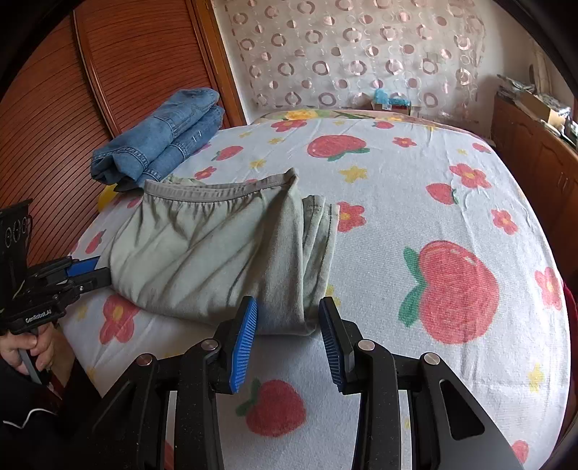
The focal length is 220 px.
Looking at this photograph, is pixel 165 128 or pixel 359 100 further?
pixel 359 100

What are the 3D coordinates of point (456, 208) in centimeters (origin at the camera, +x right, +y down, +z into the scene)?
(14.8, -3.7, 15.5)

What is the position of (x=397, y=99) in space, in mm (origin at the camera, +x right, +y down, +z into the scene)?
(869, -1178, 1330)

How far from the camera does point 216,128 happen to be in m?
0.39

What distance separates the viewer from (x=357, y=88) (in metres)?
1.45

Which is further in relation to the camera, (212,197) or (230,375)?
(212,197)

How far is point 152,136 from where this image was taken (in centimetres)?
27.6

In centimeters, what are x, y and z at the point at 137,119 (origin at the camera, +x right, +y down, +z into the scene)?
(-61.3, -53.8, 66.8)

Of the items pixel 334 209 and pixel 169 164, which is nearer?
pixel 334 209

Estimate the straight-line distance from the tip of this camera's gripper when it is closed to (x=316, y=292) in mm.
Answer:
21

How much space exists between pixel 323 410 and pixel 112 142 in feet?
1.46

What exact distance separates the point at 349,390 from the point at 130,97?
1.07m

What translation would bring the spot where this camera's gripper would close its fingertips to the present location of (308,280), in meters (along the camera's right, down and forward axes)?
(0.012, -0.018, 0.007)

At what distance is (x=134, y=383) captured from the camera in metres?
0.05

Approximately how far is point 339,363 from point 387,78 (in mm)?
2003

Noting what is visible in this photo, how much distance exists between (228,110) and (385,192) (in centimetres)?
133.1

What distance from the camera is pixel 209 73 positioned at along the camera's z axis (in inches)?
35.55

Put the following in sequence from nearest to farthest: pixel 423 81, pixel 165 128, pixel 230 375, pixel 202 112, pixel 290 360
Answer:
pixel 230 375 → pixel 290 360 → pixel 165 128 → pixel 202 112 → pixel 423 81

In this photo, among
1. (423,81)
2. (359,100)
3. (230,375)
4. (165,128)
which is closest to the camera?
(230,375)

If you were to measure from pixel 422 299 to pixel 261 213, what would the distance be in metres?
0.13

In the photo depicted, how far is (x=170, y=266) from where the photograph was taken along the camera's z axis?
16.5cm

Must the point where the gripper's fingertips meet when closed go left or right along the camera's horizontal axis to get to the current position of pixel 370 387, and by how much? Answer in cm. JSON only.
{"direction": "right", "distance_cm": 2.4}

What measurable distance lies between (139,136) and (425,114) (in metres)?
1.96

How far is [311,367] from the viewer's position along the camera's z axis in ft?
0.36

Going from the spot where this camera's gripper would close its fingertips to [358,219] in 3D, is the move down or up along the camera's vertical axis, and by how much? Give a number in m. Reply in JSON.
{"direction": "up", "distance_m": 0.060}

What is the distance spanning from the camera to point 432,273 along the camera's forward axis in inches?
4.93

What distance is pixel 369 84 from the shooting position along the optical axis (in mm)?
1379
